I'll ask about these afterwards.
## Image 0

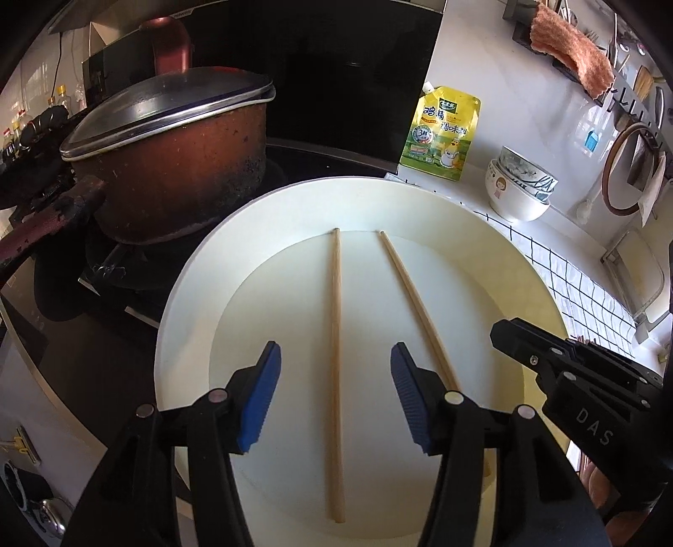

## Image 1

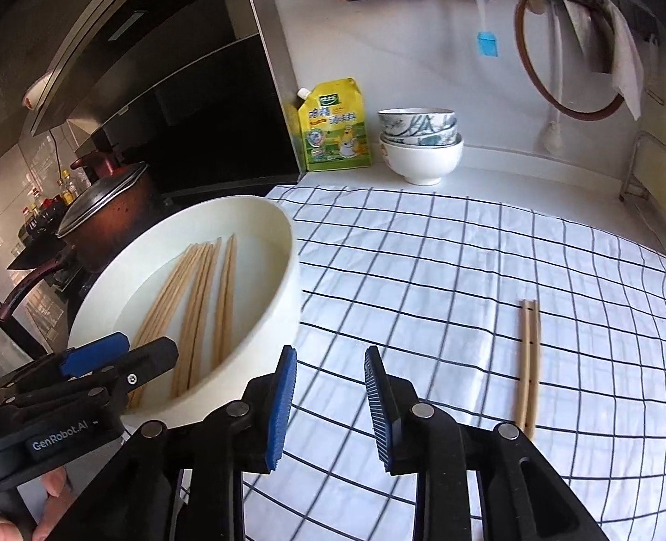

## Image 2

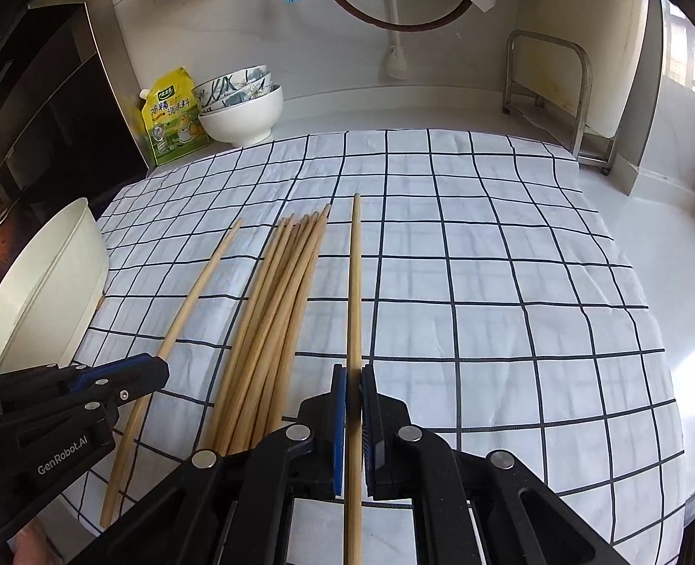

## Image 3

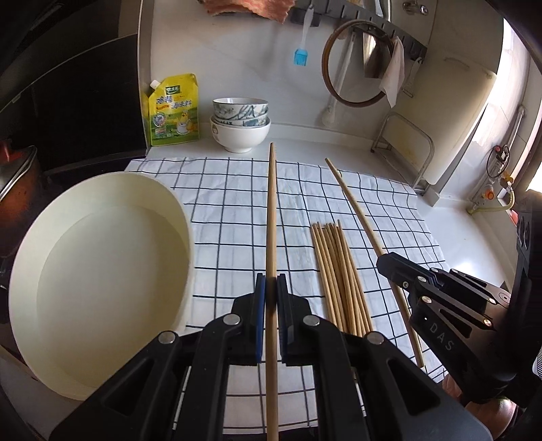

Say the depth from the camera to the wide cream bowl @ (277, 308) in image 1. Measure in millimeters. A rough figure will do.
187
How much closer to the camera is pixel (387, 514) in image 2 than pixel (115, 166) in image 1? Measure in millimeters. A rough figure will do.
261
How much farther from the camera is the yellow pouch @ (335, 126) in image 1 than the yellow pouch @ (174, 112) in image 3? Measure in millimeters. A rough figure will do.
78
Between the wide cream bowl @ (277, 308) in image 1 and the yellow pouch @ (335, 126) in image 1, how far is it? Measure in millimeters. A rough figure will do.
414
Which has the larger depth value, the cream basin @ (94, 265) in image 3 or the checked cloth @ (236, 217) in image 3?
checked cloth
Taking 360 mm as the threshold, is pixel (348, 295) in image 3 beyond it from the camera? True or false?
false
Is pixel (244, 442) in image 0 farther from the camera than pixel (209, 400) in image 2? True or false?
false
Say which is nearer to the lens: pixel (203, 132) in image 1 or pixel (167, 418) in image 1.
pixel (167, 418) in image 1
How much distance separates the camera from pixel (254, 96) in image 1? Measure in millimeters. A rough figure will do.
416
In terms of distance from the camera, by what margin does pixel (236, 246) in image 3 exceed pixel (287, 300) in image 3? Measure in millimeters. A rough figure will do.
190
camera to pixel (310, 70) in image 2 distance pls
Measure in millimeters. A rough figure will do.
399
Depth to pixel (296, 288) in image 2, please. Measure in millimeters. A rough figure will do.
184
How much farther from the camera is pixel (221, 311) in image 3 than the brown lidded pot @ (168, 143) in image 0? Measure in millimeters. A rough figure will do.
112
